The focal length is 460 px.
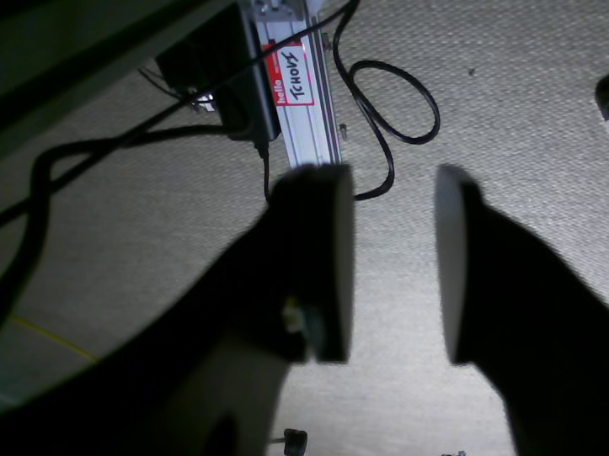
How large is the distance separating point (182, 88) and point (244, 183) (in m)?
0.180

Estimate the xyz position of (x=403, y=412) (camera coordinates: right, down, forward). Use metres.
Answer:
(0.247, 0.458, 1.112)

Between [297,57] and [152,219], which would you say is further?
[152,219]

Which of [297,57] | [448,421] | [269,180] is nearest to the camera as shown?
[297,57]

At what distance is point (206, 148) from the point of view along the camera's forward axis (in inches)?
30.58

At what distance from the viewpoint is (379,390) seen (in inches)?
42.26

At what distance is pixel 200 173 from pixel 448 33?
0.457 metres

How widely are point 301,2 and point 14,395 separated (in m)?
1.520

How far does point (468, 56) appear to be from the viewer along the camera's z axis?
22.24 inches

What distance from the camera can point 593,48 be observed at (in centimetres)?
51.3

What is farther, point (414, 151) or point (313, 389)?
point (313, 389)

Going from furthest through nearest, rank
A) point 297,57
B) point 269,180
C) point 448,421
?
point 448,421
point 269,180
point 297,57

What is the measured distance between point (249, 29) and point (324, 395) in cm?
88.1

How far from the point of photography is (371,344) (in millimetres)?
971

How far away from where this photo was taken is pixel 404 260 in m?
0.801

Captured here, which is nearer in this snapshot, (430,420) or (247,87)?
(247,87)

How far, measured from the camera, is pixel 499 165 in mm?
641

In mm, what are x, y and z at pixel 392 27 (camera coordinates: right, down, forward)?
(111, -253, 574)

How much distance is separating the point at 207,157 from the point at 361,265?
31.6 cm

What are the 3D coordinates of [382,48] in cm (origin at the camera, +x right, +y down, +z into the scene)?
(10.3, -23.3, 59.4)

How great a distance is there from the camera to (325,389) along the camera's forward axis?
1125mm

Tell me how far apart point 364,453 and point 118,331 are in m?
0.738

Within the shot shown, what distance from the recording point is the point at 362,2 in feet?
1.873
